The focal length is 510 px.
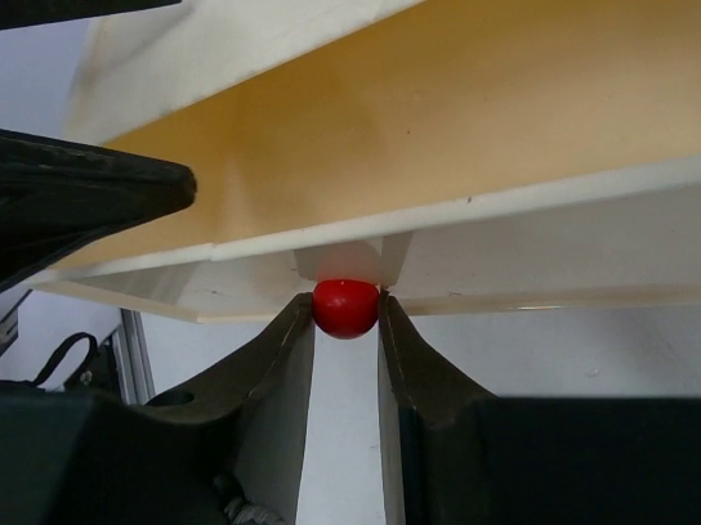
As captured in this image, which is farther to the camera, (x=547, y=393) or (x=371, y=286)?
(x=547, y=393)

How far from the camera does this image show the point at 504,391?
11.92 inches

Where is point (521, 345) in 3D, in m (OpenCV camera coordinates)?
(0.104, 0.051, 0.304)

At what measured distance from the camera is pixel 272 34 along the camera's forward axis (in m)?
0.126

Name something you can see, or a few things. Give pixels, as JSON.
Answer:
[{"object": "pulled-out drawer", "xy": [472, 104]}]

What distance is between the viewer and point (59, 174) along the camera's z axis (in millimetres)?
105

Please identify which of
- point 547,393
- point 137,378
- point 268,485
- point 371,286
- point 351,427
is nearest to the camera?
point 268,485

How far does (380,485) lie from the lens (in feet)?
1.095

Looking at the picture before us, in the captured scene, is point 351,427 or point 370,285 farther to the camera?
point 351,427

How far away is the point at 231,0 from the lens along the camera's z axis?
14.4 cm

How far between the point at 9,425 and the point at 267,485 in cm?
5.8

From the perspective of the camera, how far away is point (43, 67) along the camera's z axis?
53.9 cm

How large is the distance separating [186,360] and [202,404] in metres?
0.448

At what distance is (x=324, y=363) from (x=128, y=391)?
26.6 centimetres

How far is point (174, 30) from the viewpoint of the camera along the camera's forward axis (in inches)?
6.28

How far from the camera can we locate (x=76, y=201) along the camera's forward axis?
0.115 meters

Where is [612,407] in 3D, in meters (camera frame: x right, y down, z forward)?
(0.017, 0.010, 0.033)

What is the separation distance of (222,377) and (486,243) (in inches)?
2.04
